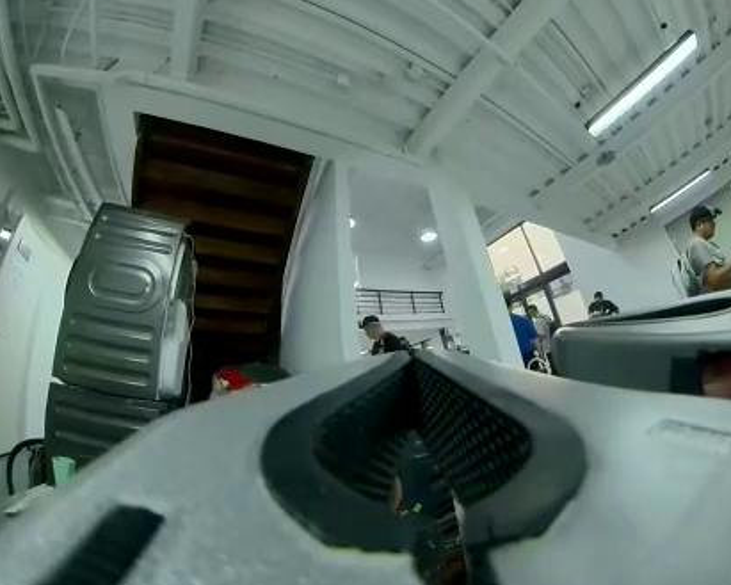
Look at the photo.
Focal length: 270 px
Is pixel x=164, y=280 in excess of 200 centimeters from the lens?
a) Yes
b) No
b)
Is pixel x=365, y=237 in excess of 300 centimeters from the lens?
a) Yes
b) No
a)
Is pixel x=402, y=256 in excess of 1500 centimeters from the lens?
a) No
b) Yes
a)
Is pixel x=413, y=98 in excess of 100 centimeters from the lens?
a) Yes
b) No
a)
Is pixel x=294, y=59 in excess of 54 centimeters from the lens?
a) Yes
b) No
a)
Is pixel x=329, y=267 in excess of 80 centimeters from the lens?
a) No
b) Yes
b)
